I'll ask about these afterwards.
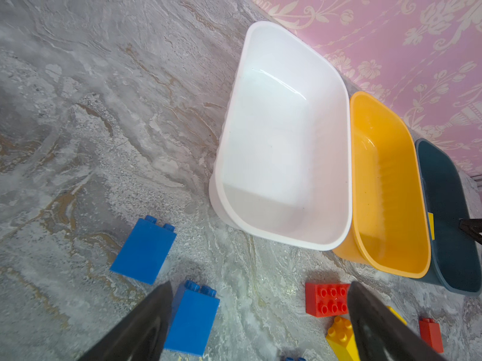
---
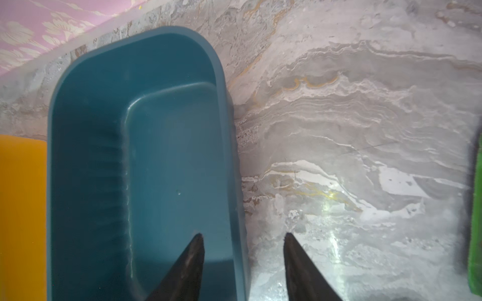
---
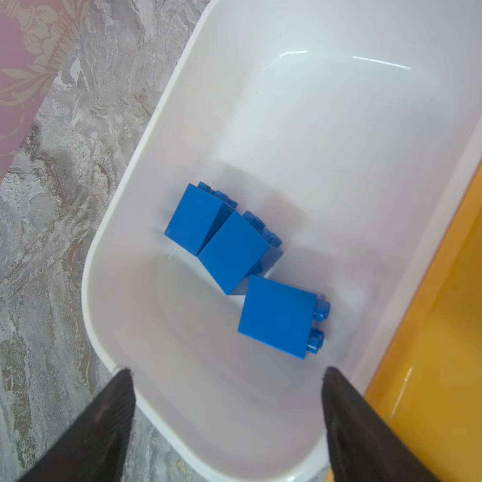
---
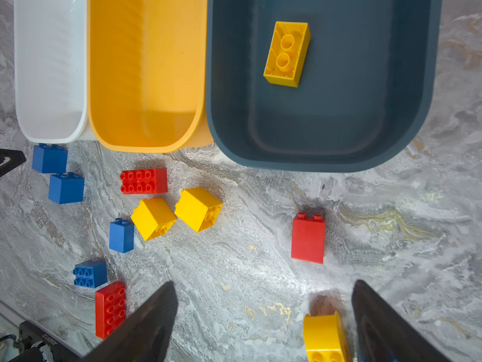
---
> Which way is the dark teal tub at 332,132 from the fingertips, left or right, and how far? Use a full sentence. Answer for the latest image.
The TCP must translate sideways to align with the dark teal tub at 332,132, by 7.1 cm to the right.
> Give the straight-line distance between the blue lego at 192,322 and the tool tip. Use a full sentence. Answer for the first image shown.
The straight-line distance between the gripper tips and the blue lego at 192,322 is 10.3 cm.
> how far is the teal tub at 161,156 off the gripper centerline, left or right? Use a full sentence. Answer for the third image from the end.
To line the gripper up with the teal tub at 161,156, it needs to move 8.8 cm to the left.
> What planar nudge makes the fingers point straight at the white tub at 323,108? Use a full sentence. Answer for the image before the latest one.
In the wrist camera view, aligning the jaws with the white tub at 323,108 takes a move of 7.0 cm to the right and 6.5 cm up.
